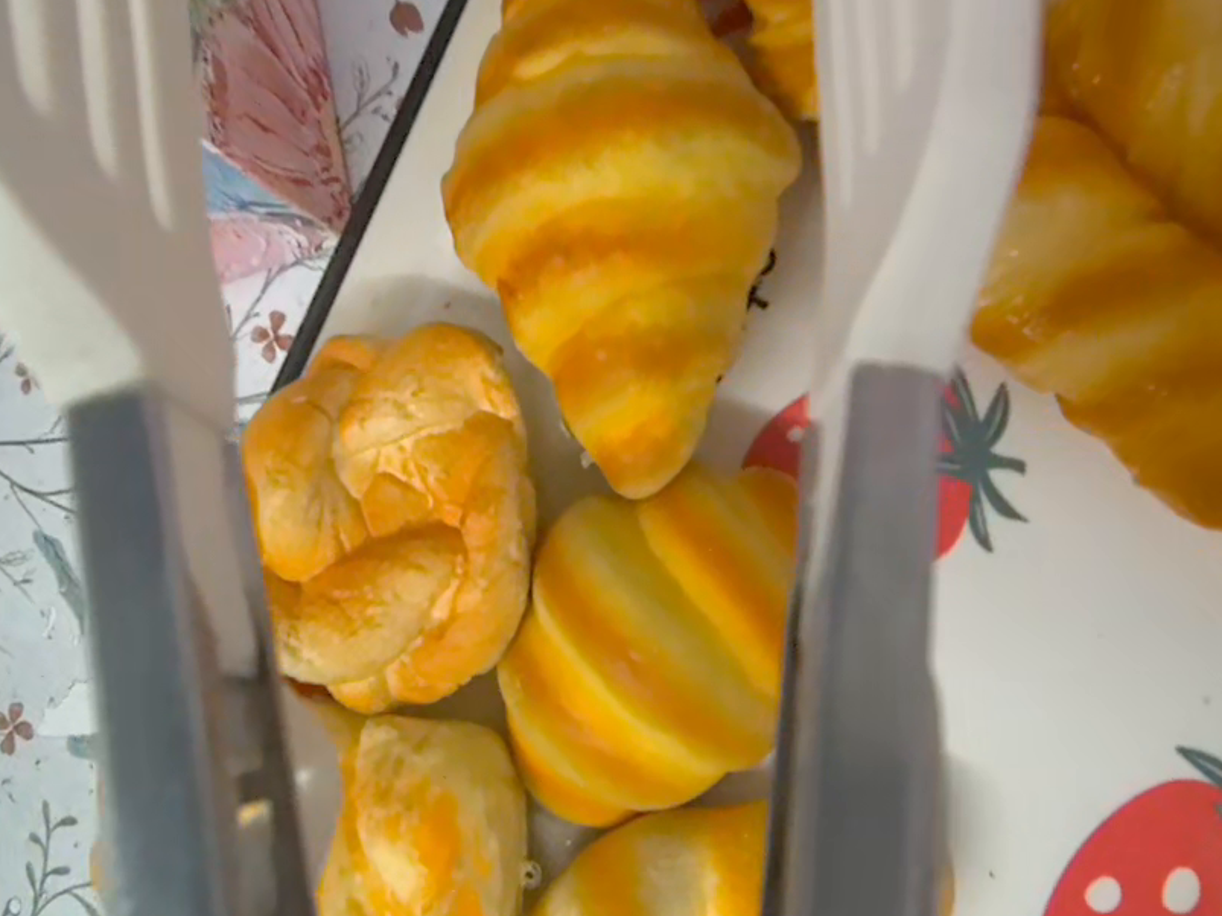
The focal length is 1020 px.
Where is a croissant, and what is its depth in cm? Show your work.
Pixel: (621, 175)
Edges: (462, 136), (770, 240)
Size in pixels = sqrt((770 - 462)^2 + (240 - 136)^2) = 325 px
Real size ≈ 7.3 cm
Distance from the camera = focal length * real size / size in pixels = 1020 * 7.3 / 325 = 22.9 cm
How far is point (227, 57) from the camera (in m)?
0.24
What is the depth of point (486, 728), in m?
0.26
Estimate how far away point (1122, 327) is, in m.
0.21
